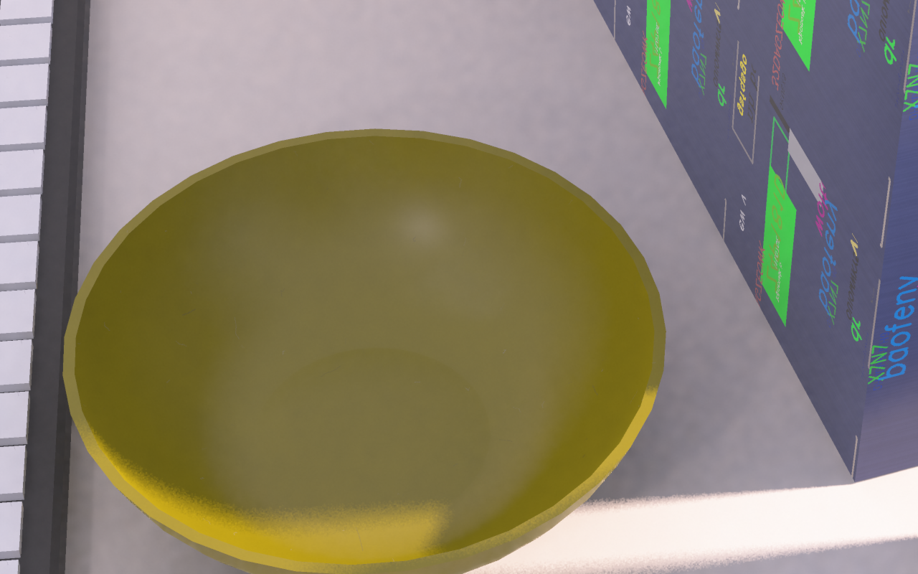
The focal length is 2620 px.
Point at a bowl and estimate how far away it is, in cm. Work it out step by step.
Location: (364, 354)
Edges: (64, 351), (664, 351)
Span in the image = 664 - 64 = 600 px
Physical span: about 15.4 cm
Distance = focal length * physical span / span in the image = 2620 * 15.4 / 600 = 67.2 cm
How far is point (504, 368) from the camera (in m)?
0.719
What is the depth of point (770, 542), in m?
0.681
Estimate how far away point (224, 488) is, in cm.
69.1
